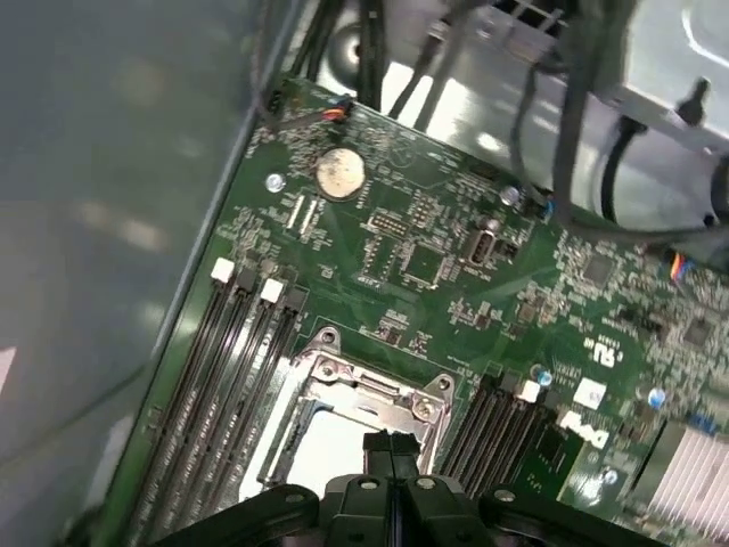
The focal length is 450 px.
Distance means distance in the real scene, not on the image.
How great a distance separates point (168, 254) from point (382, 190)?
0.295 ft

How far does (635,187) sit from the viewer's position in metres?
0.215

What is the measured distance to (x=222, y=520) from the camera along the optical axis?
0.091 m

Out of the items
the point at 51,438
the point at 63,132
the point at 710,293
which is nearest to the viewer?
the point at 63,132

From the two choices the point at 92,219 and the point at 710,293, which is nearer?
the point at 92,219

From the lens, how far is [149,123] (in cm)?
10.7

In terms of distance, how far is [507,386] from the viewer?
19.2cm

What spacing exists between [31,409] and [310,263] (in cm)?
11.1

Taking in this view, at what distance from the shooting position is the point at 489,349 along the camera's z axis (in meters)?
0.205

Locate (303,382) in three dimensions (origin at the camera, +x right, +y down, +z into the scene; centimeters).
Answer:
(-2.7, 4.5, 19.7)

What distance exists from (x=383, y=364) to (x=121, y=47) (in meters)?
0.154

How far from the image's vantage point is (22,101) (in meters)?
0.066

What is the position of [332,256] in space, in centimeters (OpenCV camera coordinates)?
(-1.4, -1.0, 19.6)

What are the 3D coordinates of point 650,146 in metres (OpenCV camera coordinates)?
(0.137, -0.063, 0.213)

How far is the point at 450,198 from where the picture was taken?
0.197 m

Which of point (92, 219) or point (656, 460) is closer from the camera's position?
point (92, 219)

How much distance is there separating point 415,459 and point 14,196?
0.114m

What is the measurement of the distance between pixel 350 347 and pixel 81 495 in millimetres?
127

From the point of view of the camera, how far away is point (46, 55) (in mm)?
66

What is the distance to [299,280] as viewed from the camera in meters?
0.196

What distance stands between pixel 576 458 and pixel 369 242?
0.398ft

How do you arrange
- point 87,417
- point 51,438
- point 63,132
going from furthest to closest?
point 87,417, point 51,438, point 63,132

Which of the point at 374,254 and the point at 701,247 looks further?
the point at 701,247
